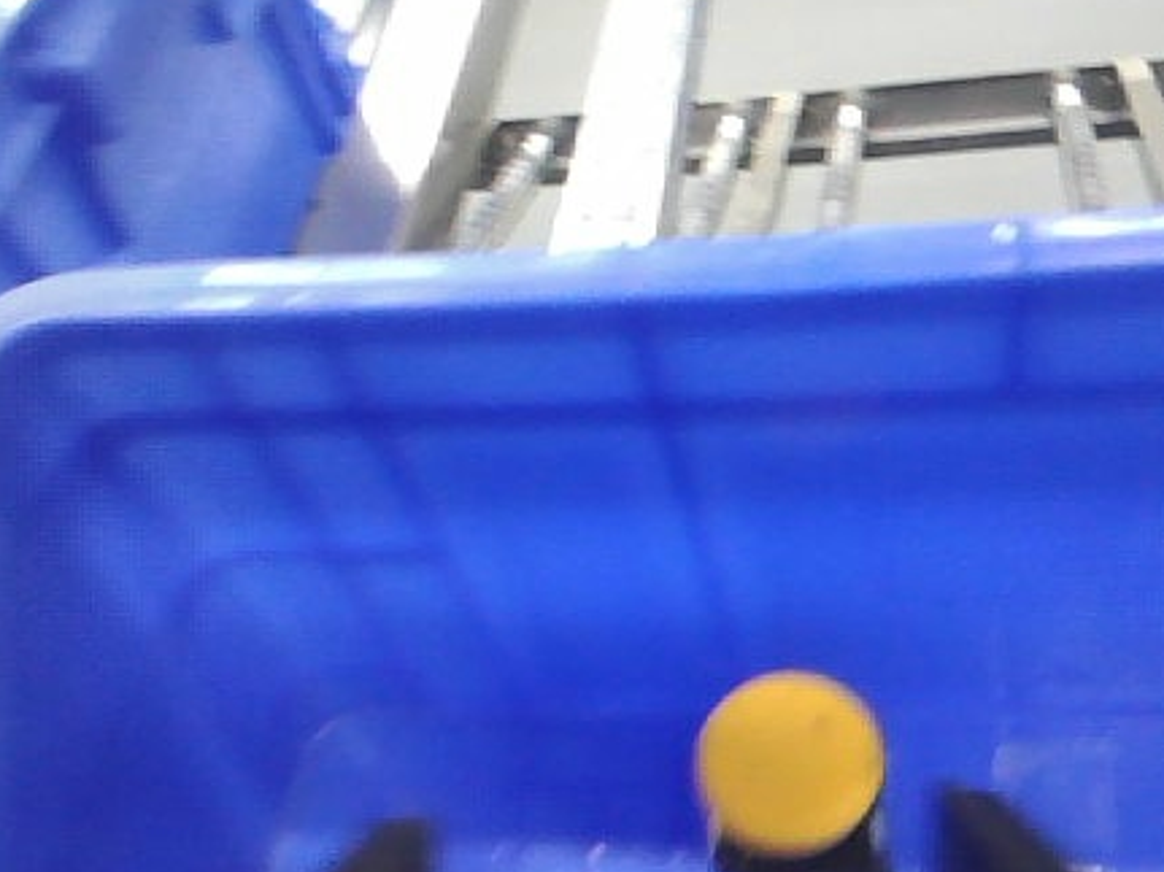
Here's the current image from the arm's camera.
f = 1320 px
**Question:** Tell me how far into the scene the yellow button sits, measured from the camera. Tell me briefly.
**Answer:** Close to 26.2cm.

**Question:** From the yellow button @ [787, 757], how far is the blue crate @ [217, 568]? Answer in a sentence.
**Answer:** The distance is about 14.7cm.

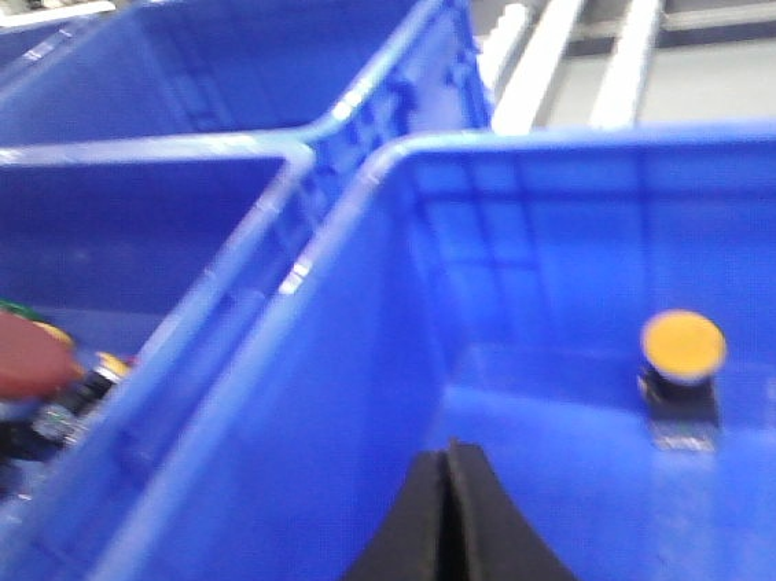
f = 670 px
**Question:** Tell me how far into the scene the blue crate @ [331, 76] sits, measured from the camera. Tell me briefly.
**Answer:** Close to 67.3cm.

**Question:** From the blue crate @ [331, 76], how far is the yellow button @ [681, 344]? Answer in a sentence.
**Answer:** The distance is about 48.5cm.

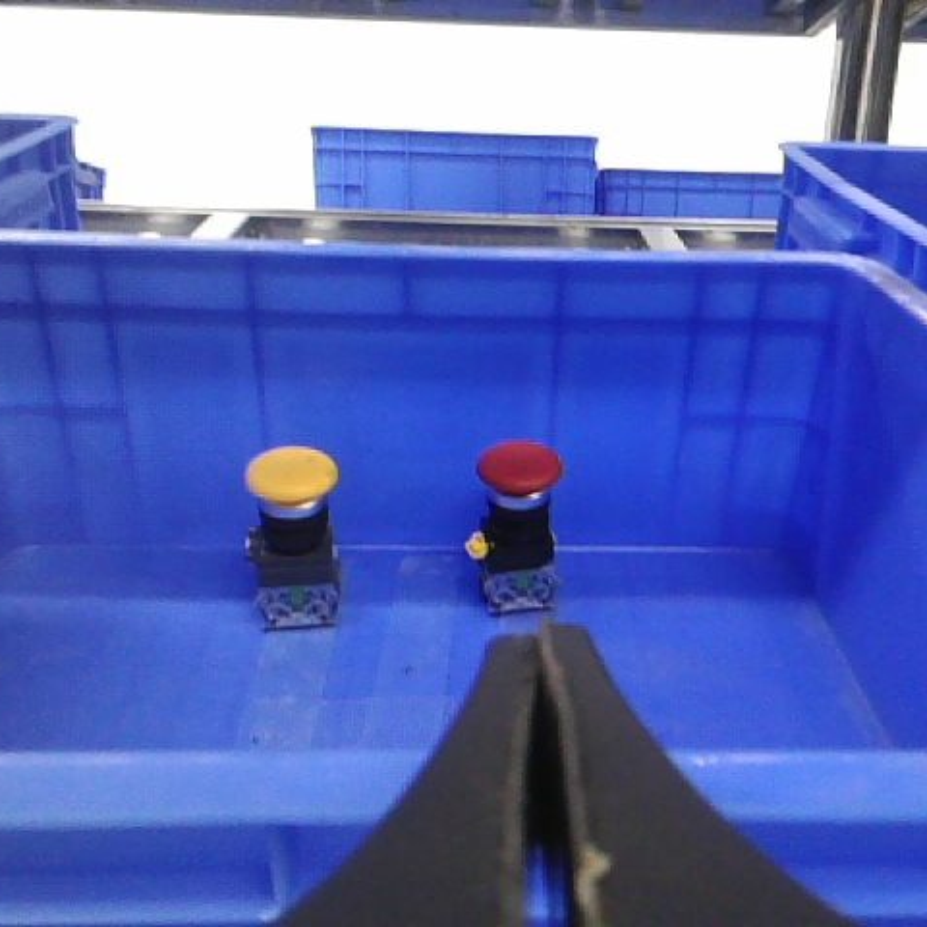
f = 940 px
**Question:** Tell me how far into the scene the blue crate @ [850, 561] sits, measured from the camera. Tell me briefly.
**Answer:** Close to 40.6cm.

**Question:** From the dark red button @ [520, 468], how far is the yellow button @ [288, 474]? Answer in a sentence.
**Answer:** The distance is about 9.7cm.

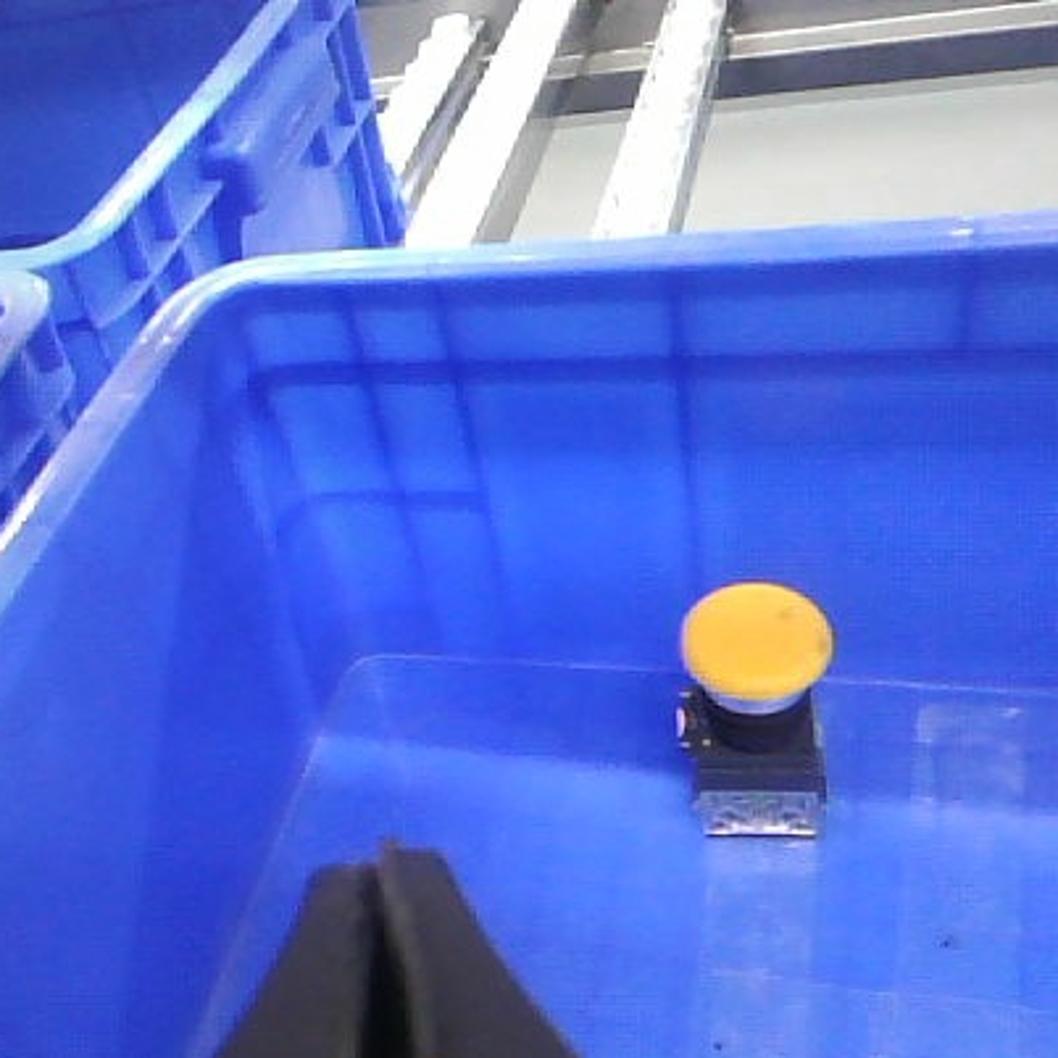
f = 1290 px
**Question:** Tell me how far into the scene the blue crate @ [109, 146] sits, measured from the camera. Tell me briefly.
**Answer:** Close to 66.8cm.

**Question:** From the blue crate @ [109, 146], how far is the yellow button @ [751, 643]? Answer in a sentence.
**Answer:** The distance is about 47.8cm.

